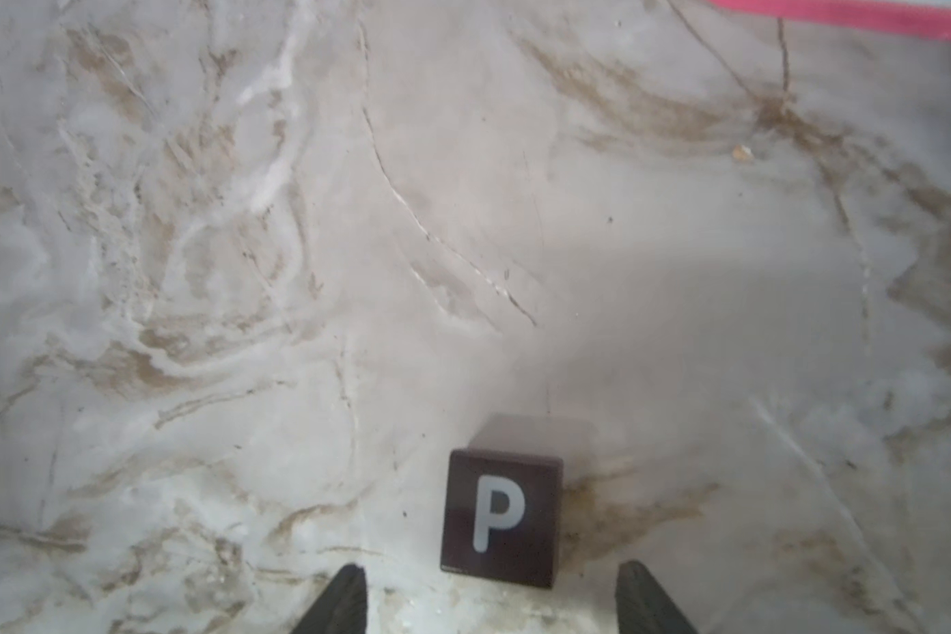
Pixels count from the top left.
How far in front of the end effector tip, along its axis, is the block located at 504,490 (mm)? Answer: 27mm
